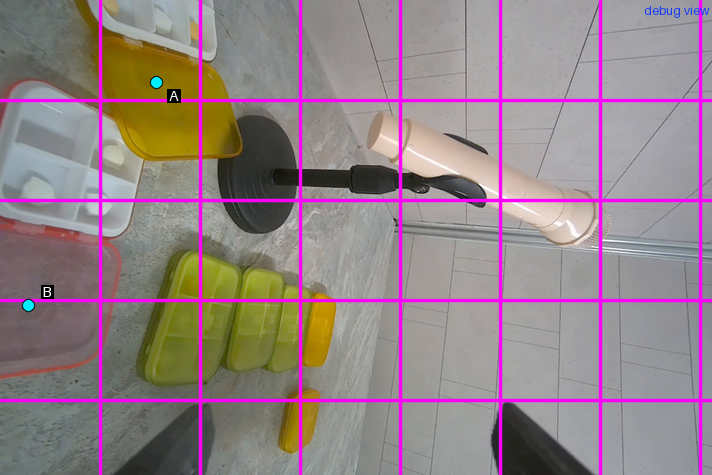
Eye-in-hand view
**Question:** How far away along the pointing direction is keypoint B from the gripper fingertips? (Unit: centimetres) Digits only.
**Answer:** 7.2

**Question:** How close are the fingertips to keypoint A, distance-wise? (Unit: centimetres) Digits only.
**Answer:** 22.6

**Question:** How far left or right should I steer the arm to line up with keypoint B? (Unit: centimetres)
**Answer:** 17.1 to the left

